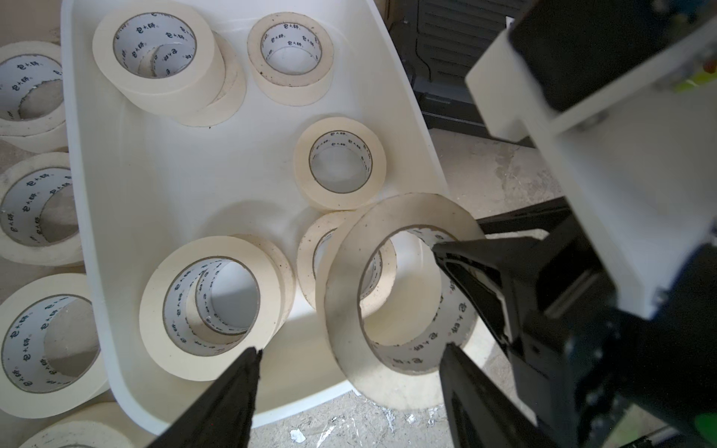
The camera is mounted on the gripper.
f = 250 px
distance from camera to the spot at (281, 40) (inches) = 14.3
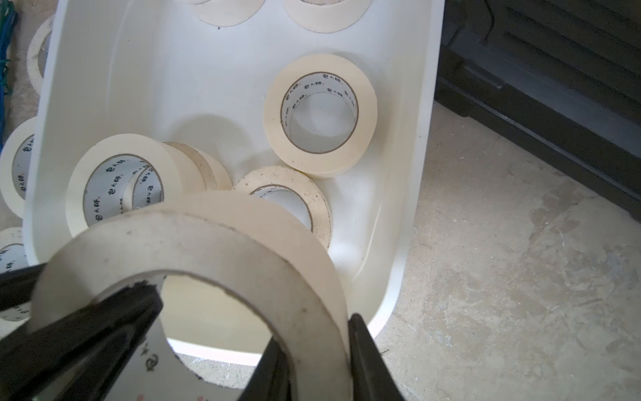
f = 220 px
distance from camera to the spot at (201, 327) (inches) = 7.6
